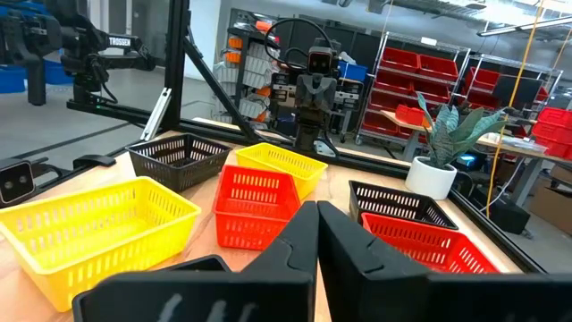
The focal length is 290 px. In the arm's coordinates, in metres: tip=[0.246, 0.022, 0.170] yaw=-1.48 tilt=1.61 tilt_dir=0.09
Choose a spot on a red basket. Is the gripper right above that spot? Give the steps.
Red basket: pixel (256, 201)
Spot straight below the gripper: below the image
Gap right in the image ≈ -0.027 m
Gap up in the image ≈ 0.338 m
Image right, in the arm's axes = (cos(yaw), sin(yaw)) = (cos(-1.48), sin(-1.48)) = (0.091, -0.996)
Image up, in the arm's axes = (-sin(yaw), cos(yaw)) = (0.996, 0.091)
Move = gap right * image right + gap up * image up = -0.027 * (0.091, -0.996) + 0.338 * (0.996, 0.091) = (0.334, 0.058) m
New position = tip + move = (0.246, 0.022) + (0.334, 0.058) = (0.580, 0.080) m
Length of the move = sqrt(0.334^2 + 0.058^2) = 0.339 m
Lined up (within 0.02 m)? 0.339 >= 0.02, so no
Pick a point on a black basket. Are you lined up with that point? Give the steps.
Black basket: pixel (374, 199)
Spot straight below the gripper: below the image
Gap right in the image ≈ 0.178 m
Gap up in the image ≈ 0.372 m
Image right, in the arm's axes = (cos(yaw), sin(yaw)) = (cos(-1.48), sin(-1.48)) = (0.091, -0.996)
Image up, in the arm's axes = (-sin(yaw), cos(yaw)) = (0.996, 0.091)
Move = gap right * image right + gap up * image up = 0.178 * (0.091, -0.996) + 0.372 * (0.996, 0.091) = (0.387, -0.143) m
New position = tip + move = (0.246, 0.022) + (0.387, -0.143) = (0.633, -0.121) m
Length of the move = sqrt(0.387^2 + (-0.143)^2) = 0.413 m
Lined up (within 0.02 m)? 0.413 >= 0.02, so no
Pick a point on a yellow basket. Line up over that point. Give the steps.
Yellow basket: pixel (94, 233)
Spot straight below the gripper: below the image
Gap right in the image ≈ -0.199 m
Gap up in the image ≈ 0.185 m
Image right, in the arm's axes = (cos(yaw), sin(yaw)) = (cos(-1.48), sin(-1.48)) = (0.091, -0.996)
Image up, in the arm's axes = (-sin(yaw), cos(yaw)) = (0.996, 0.091)
Move = gap right * image right + gap up * image up = -0.199 * (0.091, -0.996) + 0.185 * (0.996, 0.091) = (0.166, 0.215) m
New position = tip + move = (0.246, 0.022) + (0.166, 0.215) = (0.412, 0.237) m
Length of the move = sqrt(0.166^2 + 0.215^2) = 0.272 m
Lined up to begin with (within 0.02 m)? 0.272 >= 0.02, so no
